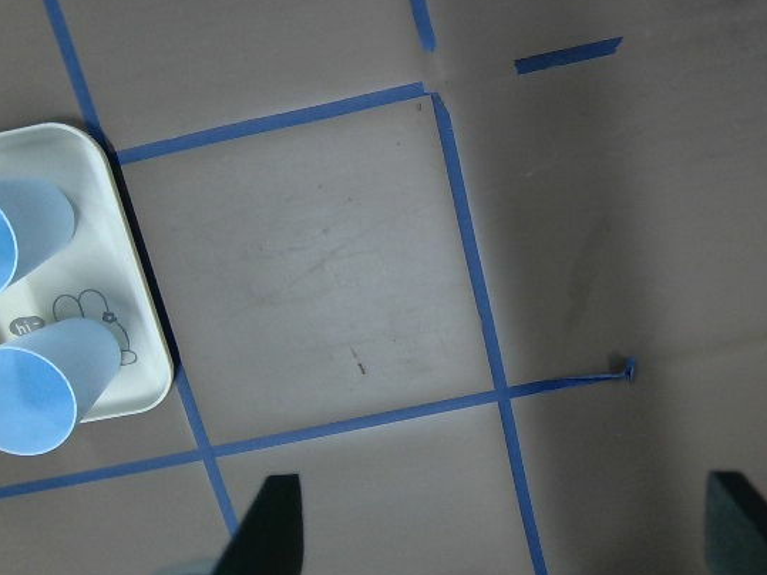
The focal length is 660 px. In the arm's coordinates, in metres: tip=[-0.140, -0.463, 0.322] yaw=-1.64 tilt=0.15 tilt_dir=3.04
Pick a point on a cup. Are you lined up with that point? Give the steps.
Cup: pixel (56, 369)
Going straight down, the gripper lands at: (475, 211)
Error right in the image ≈ -0.265 m
Error up in the image ≈ -0.083 m
Image right, in the arm's axes = (cos(yaw), sin(yaw)) = (cos(-1.64), sin(-1.64)) = (-0.069, -0.998)
Image up, in the arm's axes = (-sin(yaw), cos(yaw)) = (0.998, -0.069)
Move = error right × image right + error up × image up = -0.265 × (-0.069, -0.998) + (-0.083) × (0.998, -0.069) = (-0.065, 0.270) m
Target = tip + move = (-0.140, -0.463) + (-0.065, 0.270) = (-0.205, -0.193) m
Length of the move = √((-0.065)² + 0.270²) = 0.278 m
Lined up (within 0.02 m)? 0.278 ≥ 0.02, so no
